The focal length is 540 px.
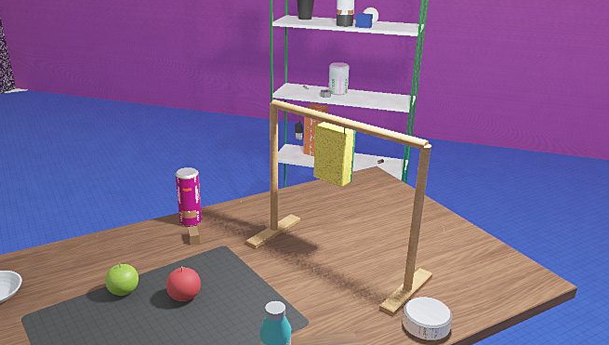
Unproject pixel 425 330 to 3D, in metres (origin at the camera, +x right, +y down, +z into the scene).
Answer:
(0.210, 0.275, 0.947)

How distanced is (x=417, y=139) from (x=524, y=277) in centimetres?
42.4

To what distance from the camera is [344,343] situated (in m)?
0.884

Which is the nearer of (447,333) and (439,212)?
(447,333)

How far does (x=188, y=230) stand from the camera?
1.234 metres

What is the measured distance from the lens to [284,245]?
4.028 ft

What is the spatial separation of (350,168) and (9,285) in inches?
28.10

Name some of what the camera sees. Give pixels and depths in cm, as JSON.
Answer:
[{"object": "sponge", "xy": [334, 153], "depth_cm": 108.0}, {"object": "can", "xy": [427, 318], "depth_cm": 96.0}]

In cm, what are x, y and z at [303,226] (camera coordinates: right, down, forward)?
(-0.2, 13.0, 130.4)

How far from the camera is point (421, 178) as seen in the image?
3.164ft

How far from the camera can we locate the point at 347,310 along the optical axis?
102.8cm

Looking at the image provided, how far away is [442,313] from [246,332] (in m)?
0.350

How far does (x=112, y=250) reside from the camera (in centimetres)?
119.0

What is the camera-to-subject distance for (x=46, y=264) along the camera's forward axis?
1.136 m

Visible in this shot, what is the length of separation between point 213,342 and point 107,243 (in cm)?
42.2

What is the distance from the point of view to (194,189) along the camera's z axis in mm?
1253
